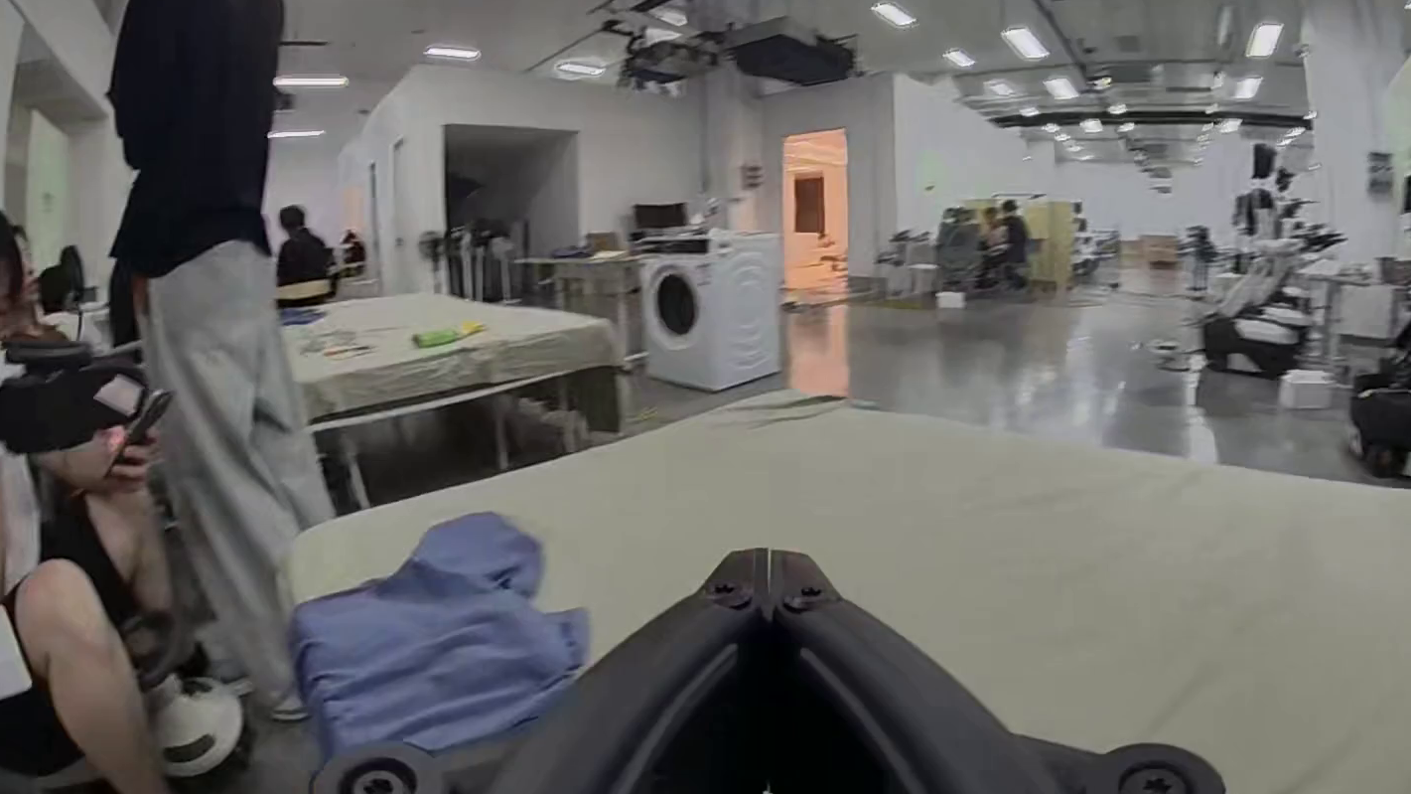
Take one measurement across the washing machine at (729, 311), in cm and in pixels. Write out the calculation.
Real size: about 77.6 cm
Edge pixels: (643, 311), (778, 311)
Size in pixels = 778 - 643 = 135 px
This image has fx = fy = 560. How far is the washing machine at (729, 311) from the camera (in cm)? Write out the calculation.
Distance = focal length * real size / size in pixels = 560 * 77.6 / 135 = 321.9 cm
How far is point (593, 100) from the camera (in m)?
7.084
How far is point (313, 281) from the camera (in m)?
2.783
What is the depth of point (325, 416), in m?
1.176
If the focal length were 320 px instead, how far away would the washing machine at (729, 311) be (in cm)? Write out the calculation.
Distance = focal length * real size / size in pixels = 320 * 77.6 / 135 = 183.9 cm
